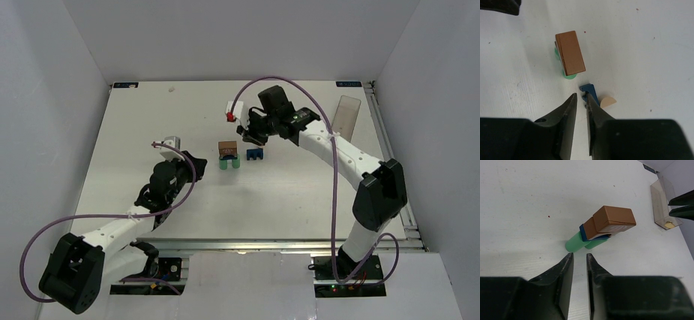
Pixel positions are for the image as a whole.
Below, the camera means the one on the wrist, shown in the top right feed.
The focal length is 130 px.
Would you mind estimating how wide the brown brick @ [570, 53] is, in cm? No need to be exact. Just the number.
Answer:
3
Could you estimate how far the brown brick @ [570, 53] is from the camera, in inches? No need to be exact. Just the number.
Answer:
7
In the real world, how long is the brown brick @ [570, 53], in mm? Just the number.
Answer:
59
